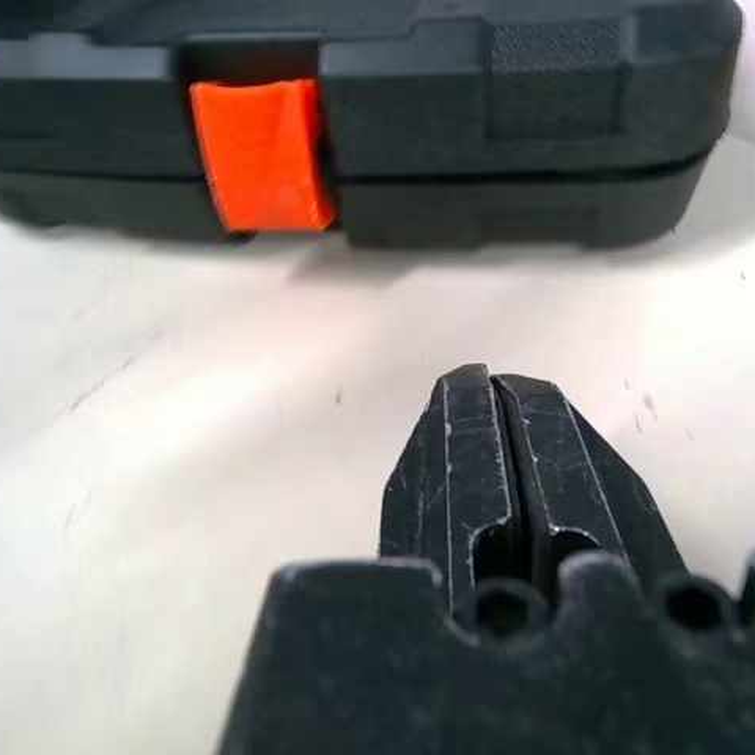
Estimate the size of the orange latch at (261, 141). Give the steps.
Actual size ≈ 3.5 cm
Edge pixels: (253, 87), (275, 229)
Size in the image = √((275 − 253)² + (229 − 87)²) = 144 px
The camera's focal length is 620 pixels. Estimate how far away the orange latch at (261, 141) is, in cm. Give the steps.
Distance from the camera = focal length × actual size ÷ size in the image = 620 × 3.5 ÷ 144 = 15.1 cm
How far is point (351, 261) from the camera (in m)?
0.179
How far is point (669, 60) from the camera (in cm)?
13.2
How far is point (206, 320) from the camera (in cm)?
16.7
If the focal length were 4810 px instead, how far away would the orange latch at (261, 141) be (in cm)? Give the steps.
Distance from the camera = focal length × actual size ÷ size in the image = 4810 × 3.5 ÷ 144 = 116.9 cm
